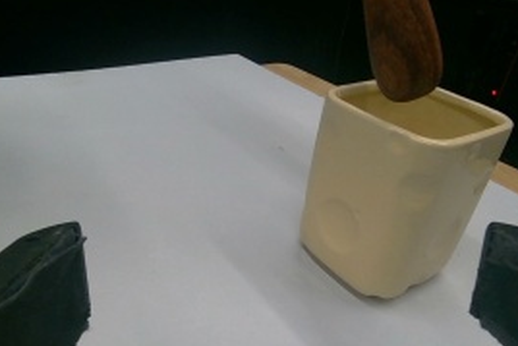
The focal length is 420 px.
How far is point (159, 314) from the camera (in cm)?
23.6
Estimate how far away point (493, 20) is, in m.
1.480
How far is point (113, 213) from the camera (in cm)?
30.9
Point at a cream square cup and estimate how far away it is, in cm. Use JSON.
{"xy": [406, 155], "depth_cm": 19.8}
